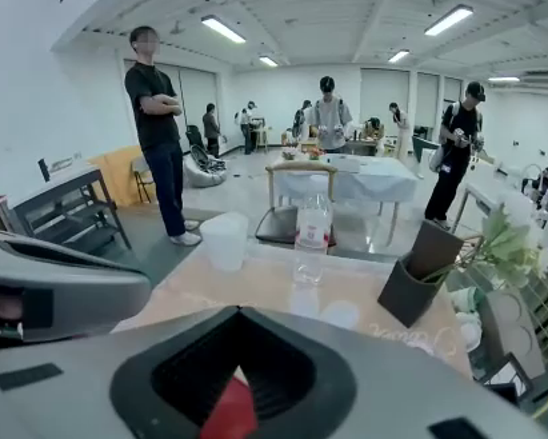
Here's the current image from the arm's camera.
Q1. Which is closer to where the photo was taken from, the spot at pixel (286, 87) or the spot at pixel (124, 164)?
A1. The spot at pixel (124, 164)

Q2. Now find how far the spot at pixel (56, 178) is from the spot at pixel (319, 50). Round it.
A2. 5.5 m

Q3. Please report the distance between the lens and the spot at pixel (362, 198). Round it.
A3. 1.8 m

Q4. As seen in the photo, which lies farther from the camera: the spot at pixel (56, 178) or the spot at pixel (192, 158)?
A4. The spot at pixel (192, 158)

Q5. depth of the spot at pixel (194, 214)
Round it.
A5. 2.3 m

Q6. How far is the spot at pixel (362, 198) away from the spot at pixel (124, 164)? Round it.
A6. 3.1 m

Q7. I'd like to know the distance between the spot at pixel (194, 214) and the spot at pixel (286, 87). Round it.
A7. 4.5 m

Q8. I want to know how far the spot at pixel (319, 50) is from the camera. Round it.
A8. 3.9 m

